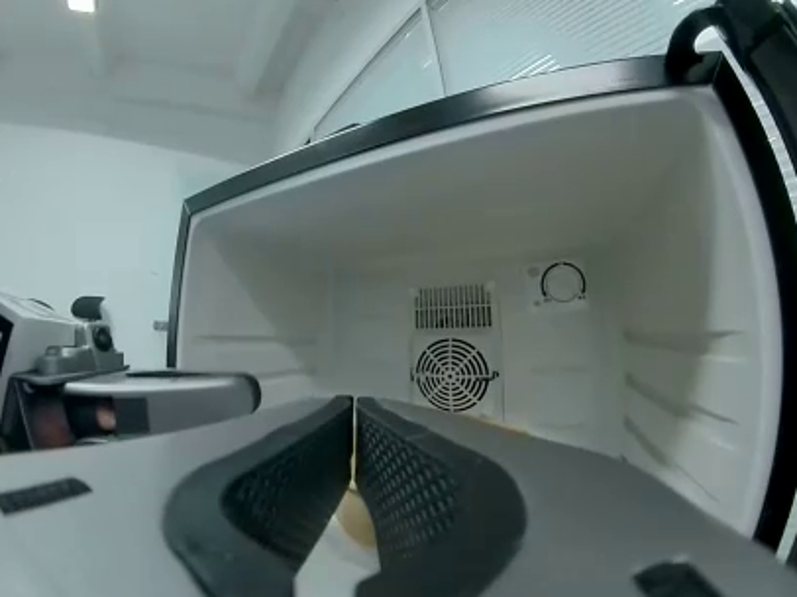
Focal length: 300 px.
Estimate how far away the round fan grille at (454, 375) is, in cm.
32.7
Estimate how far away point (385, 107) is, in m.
1.22
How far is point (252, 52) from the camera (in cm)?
210.6
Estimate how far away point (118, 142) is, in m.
1.94
